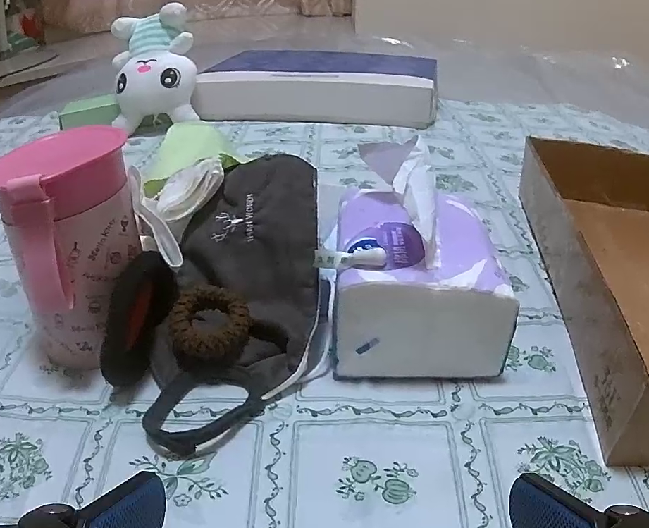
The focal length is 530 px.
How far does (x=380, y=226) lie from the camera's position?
31.4 centimetres

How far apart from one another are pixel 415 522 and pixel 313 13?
218.0 cm

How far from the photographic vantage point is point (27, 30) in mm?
1939

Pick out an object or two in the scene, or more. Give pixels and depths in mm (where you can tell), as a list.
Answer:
- brown hair tie [209, 322]
- open cardboard box [572, 259]: 333 mm

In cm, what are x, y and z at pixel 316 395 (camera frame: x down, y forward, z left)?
(7.4, 29.1, 0.5)

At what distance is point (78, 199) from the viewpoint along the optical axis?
0.270 meters

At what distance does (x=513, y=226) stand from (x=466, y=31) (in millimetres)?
1192

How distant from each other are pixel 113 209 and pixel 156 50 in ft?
1.584

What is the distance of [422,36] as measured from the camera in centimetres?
144.1

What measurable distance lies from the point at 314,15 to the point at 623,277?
197.9cm

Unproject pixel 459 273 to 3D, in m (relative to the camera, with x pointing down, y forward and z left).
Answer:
(0.004, 0.275, -0.071)

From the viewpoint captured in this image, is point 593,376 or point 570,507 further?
point 593,376

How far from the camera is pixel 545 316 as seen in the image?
0.352m

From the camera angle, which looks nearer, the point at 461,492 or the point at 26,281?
the point at 461,492

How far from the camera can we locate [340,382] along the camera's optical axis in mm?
301

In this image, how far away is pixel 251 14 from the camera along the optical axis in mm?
2112

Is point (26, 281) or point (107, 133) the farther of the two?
point (107, 133)

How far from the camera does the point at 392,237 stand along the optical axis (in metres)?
0.304
